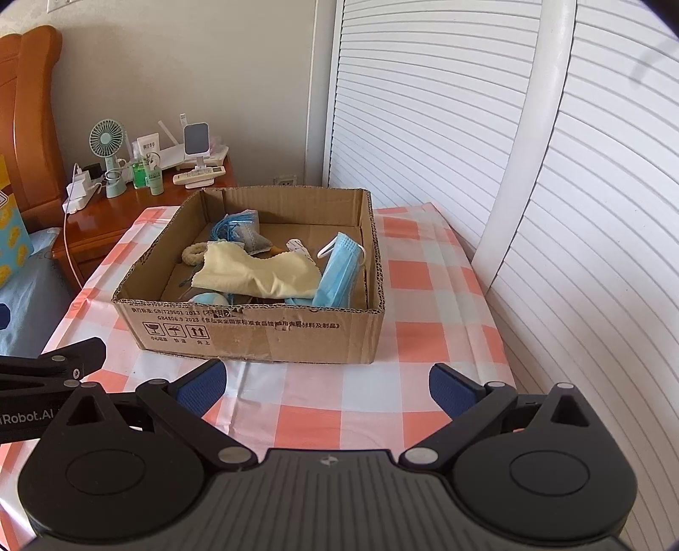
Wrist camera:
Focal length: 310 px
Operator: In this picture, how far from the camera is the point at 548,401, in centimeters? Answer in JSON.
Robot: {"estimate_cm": 7.0}
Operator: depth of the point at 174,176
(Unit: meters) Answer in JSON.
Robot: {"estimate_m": 0.690}
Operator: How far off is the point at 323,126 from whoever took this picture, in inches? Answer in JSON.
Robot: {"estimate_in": 38.2}
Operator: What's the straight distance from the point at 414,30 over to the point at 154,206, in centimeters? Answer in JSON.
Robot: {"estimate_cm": 68.7}
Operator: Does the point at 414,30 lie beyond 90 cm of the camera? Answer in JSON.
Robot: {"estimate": false}
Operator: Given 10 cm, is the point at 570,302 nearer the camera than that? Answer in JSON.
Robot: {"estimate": false}
